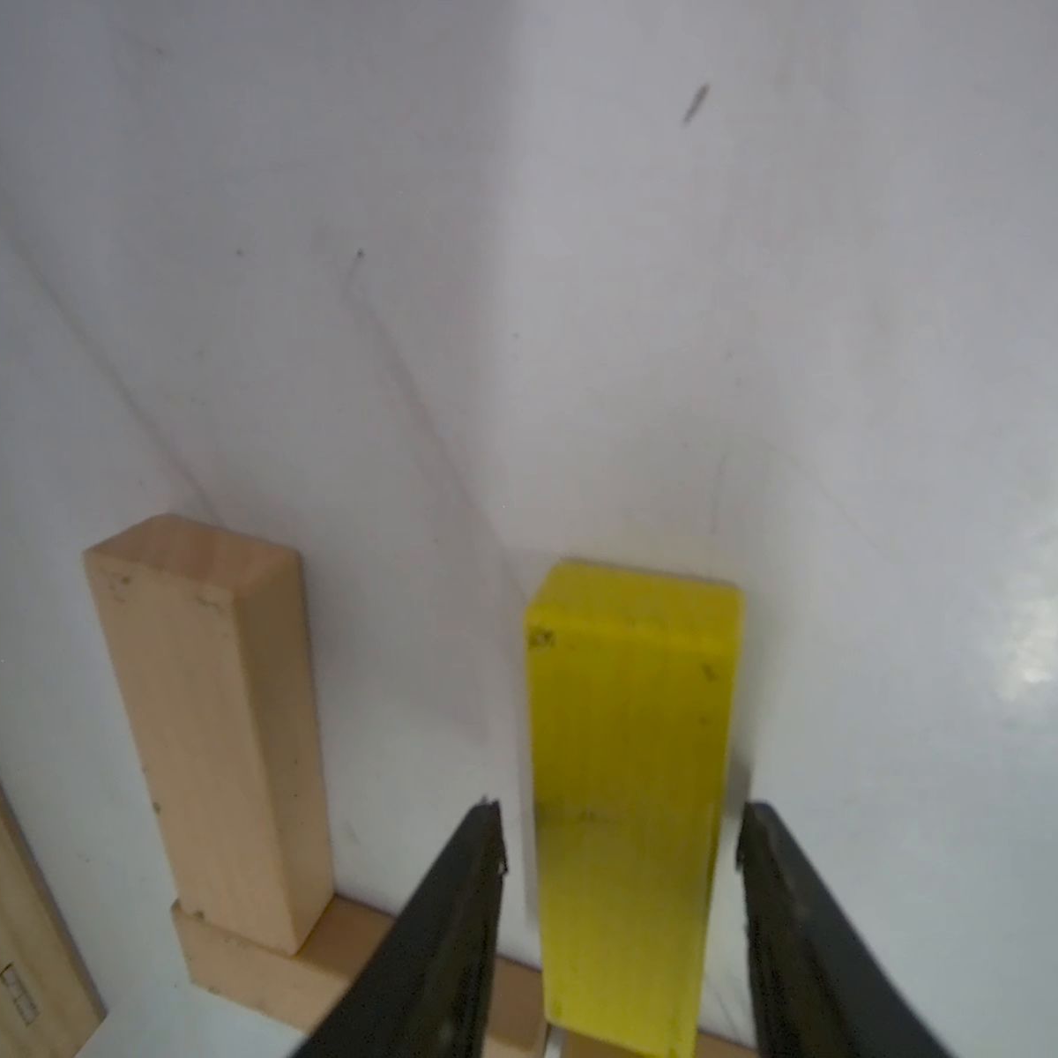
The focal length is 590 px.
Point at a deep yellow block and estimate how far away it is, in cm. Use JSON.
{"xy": [632, 637], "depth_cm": 7.6}
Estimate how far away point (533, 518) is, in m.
0.090
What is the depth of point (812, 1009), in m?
0.070
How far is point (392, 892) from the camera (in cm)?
13.7
